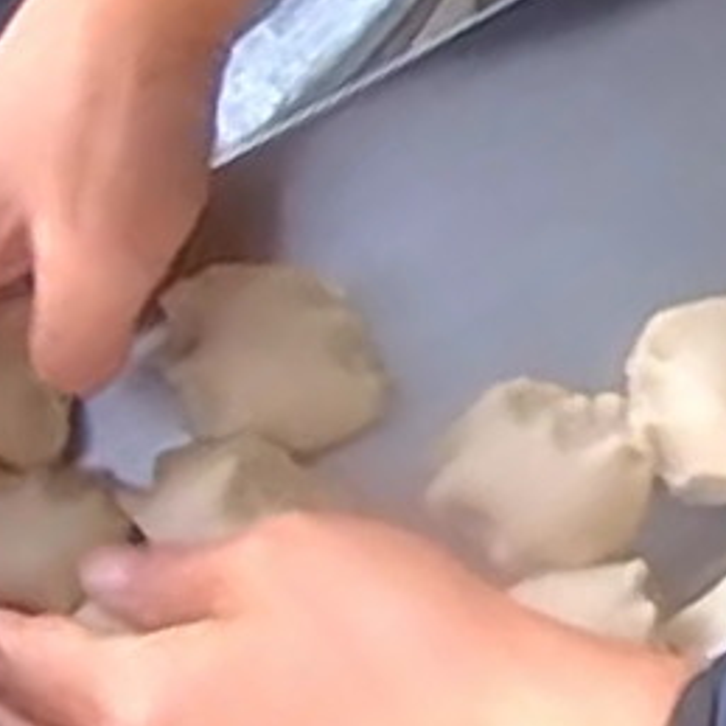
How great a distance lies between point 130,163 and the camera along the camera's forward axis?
35.6 centimetres

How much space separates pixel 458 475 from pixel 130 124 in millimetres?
108

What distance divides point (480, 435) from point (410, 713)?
0.094 metres

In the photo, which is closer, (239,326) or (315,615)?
(315,615)

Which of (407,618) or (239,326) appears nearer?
(407,618)

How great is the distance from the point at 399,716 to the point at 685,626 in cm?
9.8

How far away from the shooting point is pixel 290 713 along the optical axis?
331mm

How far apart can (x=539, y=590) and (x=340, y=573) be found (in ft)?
0.238

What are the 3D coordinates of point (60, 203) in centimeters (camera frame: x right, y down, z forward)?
(-5.8, -3.1, 35.4)

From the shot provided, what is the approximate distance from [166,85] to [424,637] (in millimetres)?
118

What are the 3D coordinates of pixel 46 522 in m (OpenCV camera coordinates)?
(-0.067, 0.033, 0.398)

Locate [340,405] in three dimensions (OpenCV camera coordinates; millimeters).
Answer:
(-5, 9, 405)

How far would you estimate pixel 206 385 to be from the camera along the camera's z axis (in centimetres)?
39.9

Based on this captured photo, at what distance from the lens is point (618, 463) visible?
1.295 ft

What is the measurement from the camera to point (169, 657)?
0.345m

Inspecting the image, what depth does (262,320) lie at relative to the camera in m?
0.397

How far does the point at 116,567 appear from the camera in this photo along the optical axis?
0.383 meters

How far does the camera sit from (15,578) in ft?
1.284

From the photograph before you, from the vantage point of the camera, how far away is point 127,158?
1.168 ft
